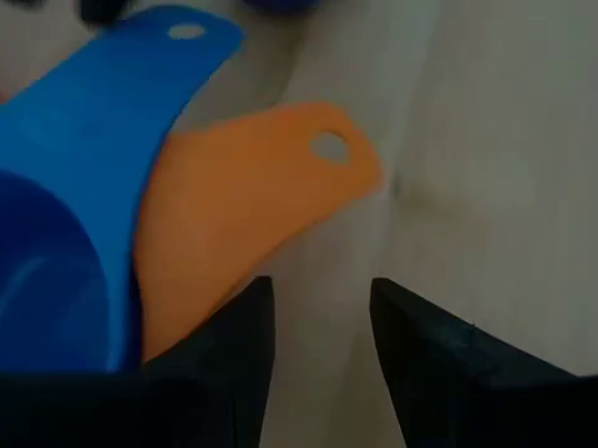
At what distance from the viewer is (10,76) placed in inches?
6.26

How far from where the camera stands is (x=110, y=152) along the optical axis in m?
0.09

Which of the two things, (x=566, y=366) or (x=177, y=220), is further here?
(x=566, y=366)

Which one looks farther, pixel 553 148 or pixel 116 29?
pixel 553 148

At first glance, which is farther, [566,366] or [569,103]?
[569,103]

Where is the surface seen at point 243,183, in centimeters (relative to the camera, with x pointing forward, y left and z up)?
(9.6, 1.3, 1.0)

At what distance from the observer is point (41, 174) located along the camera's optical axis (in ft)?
0.29

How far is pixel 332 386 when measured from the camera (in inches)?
4.85

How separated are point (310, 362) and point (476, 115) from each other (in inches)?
4.09

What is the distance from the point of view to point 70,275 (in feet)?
0.39

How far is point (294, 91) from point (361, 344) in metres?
0.09

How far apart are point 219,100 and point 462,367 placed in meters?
0.13

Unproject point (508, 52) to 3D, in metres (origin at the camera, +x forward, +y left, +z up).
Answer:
(0.151, -0.078, 0.064)

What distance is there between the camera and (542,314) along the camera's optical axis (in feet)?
0.41

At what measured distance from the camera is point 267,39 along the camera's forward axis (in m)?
0.16

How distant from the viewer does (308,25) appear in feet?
0.52

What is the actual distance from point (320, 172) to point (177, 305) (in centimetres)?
4.7

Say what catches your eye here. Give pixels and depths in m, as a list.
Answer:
- orange handle [263, 187]: 0.097 m
